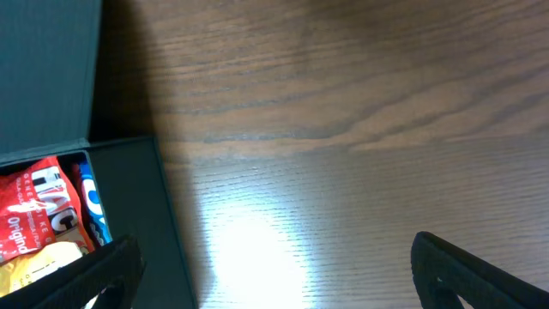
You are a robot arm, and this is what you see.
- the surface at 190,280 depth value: 10.7 inches
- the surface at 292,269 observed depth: 10.2 inches
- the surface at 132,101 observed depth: 9.8 inches
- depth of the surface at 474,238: 9.3 inches
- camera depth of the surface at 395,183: 9.3 inches
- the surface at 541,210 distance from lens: 8.9 inches
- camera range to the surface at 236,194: 9.9 inches
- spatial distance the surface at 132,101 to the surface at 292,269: 8.3 inches
